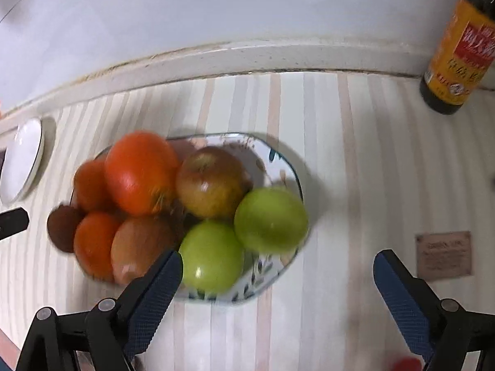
If this photo were turned upside down, which would then appear higher in it: the green apple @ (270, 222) or the bottle @ (450, 63)? the green apple
If the wrist camera rolled 180 degrees about its lens axis, on which side of the green apple would the bottle @ (450, 63) appear, left or right? left
Scanning the image like a line of English text, which would you come to first, the bottle @ (450, 63) or the green apple? the green apple
